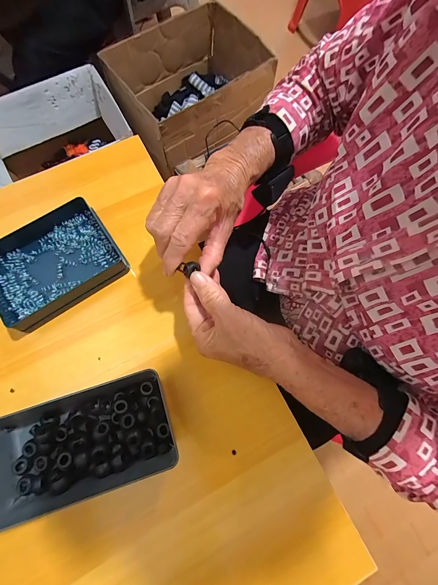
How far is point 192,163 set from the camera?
71.2cm

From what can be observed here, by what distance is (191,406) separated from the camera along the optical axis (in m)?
0.300

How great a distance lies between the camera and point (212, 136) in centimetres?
81.8

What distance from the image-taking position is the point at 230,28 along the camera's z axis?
0.848 metres

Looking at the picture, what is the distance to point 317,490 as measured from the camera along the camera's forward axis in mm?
276

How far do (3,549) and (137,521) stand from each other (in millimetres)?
129

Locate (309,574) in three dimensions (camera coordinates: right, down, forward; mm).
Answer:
(87, 272, 255)

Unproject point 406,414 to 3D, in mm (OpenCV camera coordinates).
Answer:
(161, 105, 231)

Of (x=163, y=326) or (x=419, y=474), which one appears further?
(x=163, y=326)

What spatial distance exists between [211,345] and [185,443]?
0.416 feet

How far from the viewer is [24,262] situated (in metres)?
0.326

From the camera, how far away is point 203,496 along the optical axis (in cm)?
27.2

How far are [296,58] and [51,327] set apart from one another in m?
1.894

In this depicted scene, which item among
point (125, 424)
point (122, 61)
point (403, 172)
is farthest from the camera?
point (122, 61)

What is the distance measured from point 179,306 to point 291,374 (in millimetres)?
157

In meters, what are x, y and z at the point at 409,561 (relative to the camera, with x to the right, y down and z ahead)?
(0.484, 0.687, 0.686)

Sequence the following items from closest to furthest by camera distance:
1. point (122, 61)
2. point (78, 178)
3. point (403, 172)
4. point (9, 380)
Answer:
point (403, 172) < point (9, 380) < point (78, 178) < point (122, 61)

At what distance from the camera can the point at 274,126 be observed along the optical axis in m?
0.302

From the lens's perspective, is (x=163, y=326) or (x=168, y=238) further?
(x=163, y=326)

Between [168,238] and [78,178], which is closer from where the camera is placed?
[168,238]

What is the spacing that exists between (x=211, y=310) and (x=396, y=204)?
17.9 centimetres

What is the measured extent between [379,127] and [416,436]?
263 millimetres

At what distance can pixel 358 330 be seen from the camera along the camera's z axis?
0.948ft
